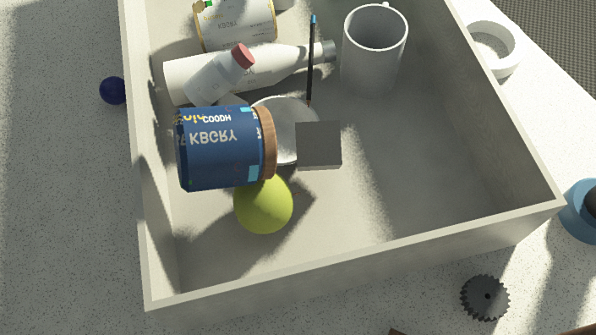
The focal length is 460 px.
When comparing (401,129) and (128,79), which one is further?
(401,129)

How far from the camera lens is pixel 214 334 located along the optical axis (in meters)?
0.499

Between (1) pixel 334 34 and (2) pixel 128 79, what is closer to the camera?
(2) pixel 128 79

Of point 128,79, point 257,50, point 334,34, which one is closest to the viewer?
point 128,79

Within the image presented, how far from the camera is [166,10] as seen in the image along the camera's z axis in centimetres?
72.6

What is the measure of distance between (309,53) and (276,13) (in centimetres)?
15.0

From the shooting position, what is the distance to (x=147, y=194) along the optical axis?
0.468m

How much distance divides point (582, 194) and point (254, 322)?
403mm

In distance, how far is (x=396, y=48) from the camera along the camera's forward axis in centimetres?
55.7

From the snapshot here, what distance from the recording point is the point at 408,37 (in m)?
0.688

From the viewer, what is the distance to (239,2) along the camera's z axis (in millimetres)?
627

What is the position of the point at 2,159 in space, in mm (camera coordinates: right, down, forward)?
(-394, -11, 608)

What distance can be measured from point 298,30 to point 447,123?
0.265 meters

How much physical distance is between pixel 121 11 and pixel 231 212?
0.283m

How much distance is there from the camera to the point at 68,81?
26.26 inches

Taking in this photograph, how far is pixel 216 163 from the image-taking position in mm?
434

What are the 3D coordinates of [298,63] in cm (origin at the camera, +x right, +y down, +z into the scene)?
(0.0, -14.2, 62.3)
